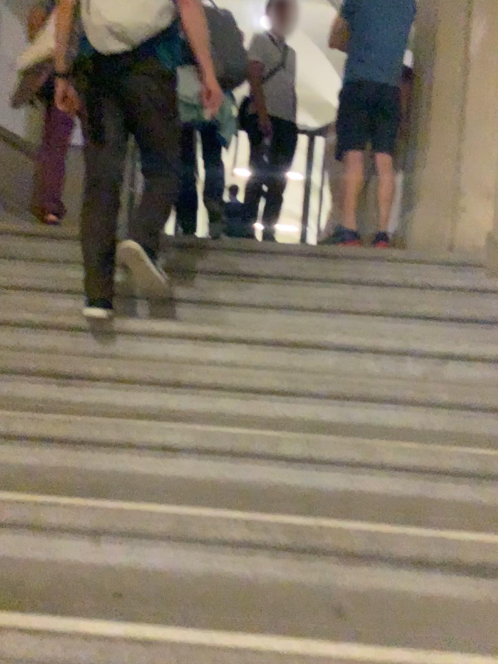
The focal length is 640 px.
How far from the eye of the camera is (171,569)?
1566mm

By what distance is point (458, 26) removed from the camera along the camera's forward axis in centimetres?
369

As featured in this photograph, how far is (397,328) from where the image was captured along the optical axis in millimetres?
2812

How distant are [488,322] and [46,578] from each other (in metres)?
2.17

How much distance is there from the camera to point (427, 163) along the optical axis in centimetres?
394

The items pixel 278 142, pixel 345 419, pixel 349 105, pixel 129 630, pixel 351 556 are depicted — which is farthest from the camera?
pixel 278 142

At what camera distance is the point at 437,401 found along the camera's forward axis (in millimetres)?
2365

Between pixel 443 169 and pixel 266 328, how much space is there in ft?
5.63

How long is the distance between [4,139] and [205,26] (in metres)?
1.75

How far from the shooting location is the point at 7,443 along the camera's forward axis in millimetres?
1950

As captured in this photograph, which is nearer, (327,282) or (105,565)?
(105,565)

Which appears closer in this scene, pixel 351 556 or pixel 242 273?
pixel 351 556

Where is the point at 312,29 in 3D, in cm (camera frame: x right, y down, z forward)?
(46, -219, 463)

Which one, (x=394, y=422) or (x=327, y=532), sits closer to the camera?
(x=327, y=532)

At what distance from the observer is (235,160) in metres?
3.84

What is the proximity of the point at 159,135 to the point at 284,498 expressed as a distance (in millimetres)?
1432

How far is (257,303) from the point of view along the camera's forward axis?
3.02 meters

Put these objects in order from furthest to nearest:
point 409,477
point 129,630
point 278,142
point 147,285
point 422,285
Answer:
point 278,142
point 422,285
point 147,285
point 409,477
point 129,630

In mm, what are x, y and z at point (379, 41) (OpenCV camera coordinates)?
(705, -1572, 3462)

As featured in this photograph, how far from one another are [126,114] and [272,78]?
2003mm

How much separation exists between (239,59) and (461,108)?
4.20ft

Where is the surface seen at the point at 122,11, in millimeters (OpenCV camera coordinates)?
(-462, -1179, 2363)

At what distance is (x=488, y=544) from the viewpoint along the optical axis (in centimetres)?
164
